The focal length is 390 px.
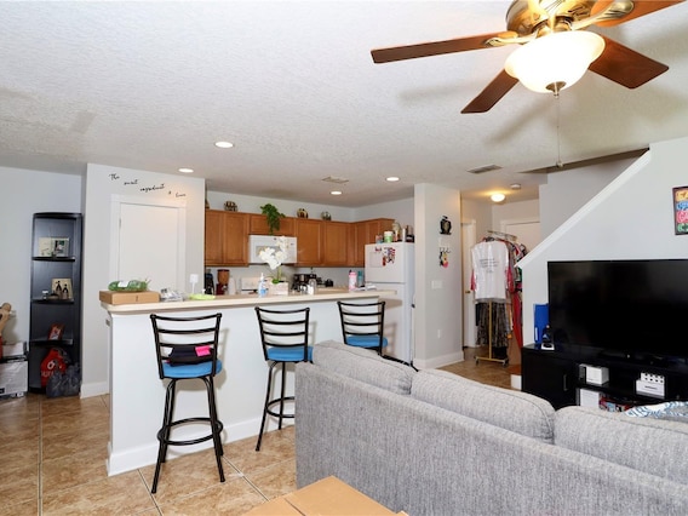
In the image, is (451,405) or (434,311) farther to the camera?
(434,311)

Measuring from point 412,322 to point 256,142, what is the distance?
10.3 feet

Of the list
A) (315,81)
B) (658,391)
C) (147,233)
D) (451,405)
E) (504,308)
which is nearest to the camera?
(451,405)

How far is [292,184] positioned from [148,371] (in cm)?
311

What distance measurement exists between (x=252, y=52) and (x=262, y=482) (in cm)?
245

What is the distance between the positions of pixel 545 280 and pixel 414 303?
67.9 inches

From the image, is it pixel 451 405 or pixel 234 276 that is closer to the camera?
pixel 451 405

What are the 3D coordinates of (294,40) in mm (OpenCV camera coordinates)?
(-239, -1070, 1946)

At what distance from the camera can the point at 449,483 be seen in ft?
4.18

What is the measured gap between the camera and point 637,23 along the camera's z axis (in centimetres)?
180

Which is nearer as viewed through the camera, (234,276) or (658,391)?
(658,391)

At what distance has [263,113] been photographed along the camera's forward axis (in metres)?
2.85

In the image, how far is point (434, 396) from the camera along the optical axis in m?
1.43

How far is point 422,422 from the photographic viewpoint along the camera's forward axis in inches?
54.2

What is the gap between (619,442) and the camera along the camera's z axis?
38.8 inches

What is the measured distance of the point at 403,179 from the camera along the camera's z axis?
4.94m

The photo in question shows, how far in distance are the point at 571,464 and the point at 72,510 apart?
8.25ft

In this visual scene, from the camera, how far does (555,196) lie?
4.85 metres

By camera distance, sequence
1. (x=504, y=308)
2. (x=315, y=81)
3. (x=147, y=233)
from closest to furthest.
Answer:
(x=315, y=81) → (x=147, y=233) → (x=504, y=308)

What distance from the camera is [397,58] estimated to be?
1.56 m

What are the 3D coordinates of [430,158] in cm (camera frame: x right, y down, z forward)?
(89, -102, 398)

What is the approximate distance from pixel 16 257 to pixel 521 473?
17.6 feet

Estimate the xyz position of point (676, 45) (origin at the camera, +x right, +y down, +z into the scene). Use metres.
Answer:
(1.73, -1.11, 1.98)
